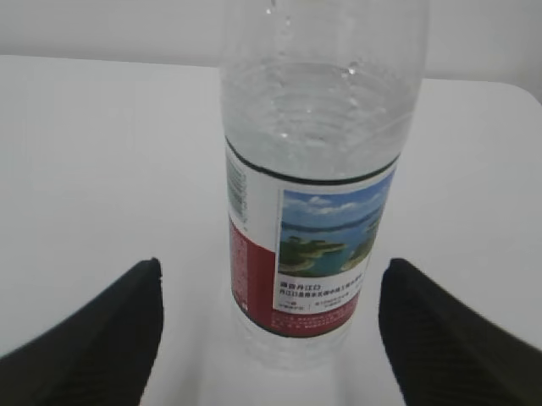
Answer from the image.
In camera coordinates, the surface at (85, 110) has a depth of 14.8 inches.
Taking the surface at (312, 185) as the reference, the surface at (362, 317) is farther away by 4.0 inches.
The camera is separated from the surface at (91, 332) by 3.1 inches.
